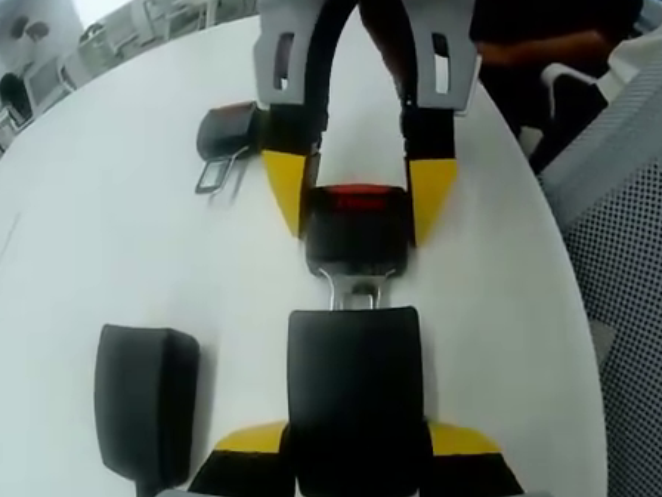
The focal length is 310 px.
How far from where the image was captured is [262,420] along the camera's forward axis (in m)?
0.125

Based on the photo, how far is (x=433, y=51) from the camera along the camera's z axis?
0.108 m

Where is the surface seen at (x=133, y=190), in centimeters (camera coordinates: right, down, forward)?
(-16.5, -5.1, 22.1)

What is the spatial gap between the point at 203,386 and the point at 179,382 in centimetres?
1.8

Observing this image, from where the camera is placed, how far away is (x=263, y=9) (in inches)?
4.52

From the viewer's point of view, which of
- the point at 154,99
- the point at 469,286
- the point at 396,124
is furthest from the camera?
the point at 154,99

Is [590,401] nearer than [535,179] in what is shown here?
Yes

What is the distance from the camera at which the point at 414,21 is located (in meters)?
0.103

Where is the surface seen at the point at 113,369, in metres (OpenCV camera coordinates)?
(-0.103, 0.053, 0.112)

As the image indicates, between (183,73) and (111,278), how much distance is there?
0.315 meters

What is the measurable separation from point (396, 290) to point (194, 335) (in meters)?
0.108

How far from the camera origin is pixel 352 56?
0.990 feet

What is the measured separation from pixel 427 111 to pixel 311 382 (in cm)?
11.9

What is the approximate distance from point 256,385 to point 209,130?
173 millimetres

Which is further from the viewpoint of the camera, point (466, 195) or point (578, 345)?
point (466, 195)

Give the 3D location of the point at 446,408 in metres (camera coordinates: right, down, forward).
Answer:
(0.051, 0.071, 0.119)

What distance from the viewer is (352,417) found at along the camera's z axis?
9.5 centimetres

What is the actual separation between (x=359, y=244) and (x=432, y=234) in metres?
0.051

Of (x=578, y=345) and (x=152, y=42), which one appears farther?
(x=152, y=42)

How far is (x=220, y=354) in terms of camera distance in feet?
0.471

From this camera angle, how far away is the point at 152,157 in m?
0.242

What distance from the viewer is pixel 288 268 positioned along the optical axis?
16.6 cm

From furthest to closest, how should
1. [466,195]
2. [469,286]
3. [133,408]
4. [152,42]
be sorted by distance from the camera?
1. [152,42]
2. [466,195]
3. [469,286]
4. [133,408]
